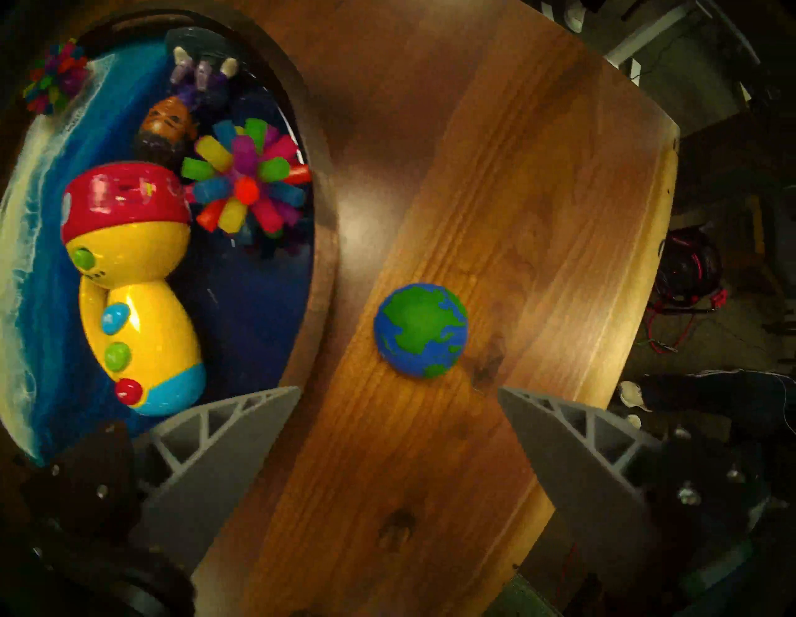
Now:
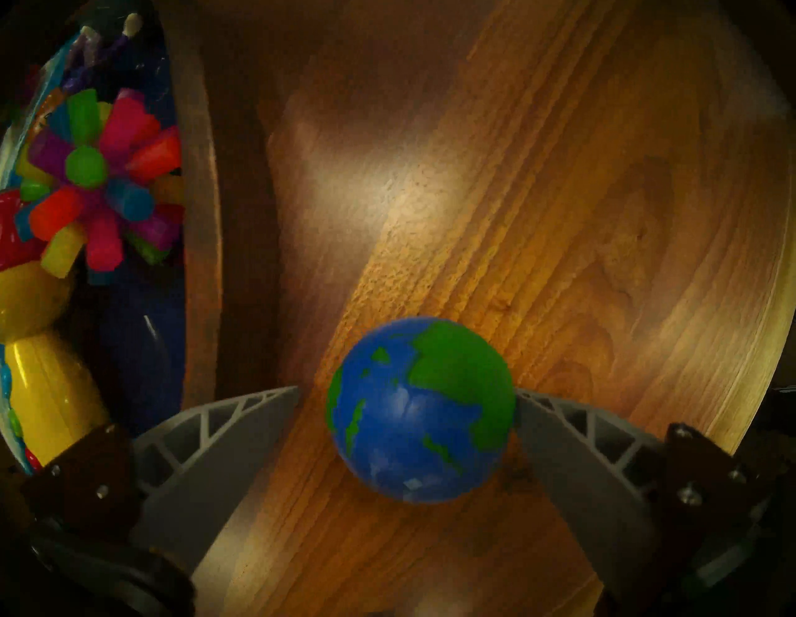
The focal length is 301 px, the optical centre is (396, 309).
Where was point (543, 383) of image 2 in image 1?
[490, 315]
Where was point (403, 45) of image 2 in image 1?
[409, 127]
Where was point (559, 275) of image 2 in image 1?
[493, 255]
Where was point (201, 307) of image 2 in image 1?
[324, 258]
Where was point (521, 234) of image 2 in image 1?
[473, 233]
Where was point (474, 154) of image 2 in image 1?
[447, 191]
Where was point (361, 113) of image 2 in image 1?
[387, 164]
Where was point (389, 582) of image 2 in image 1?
[407, 474]
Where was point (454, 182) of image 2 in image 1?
[437, 205]
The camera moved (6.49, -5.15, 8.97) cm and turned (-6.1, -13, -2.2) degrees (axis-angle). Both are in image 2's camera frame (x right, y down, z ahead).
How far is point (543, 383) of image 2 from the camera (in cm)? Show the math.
Match in image 1: (490, 315)
Lens distortion: small
Corrected for the turn = (490, 315) rotated by (6.1, 13, 2.2) degrees = (573, 287)
Disparity in y = 287 - 383 = -96 px
Pixels from centre = 287 - 309 = -22 px
Depth = (focal length * move down - pixels from centre * move ahead) / disparity = (301 * (-5.15) - (-22) * 8.97) / (-96) = (-1550.15 - (-197.34)) / (-96) = -1352.81 / (-96) = 14.1 cm
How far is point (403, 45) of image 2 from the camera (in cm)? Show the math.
Match in image 1: (409, 127)
Lens distortion: too large to triangulate
Depth ≈ 12.3 cm
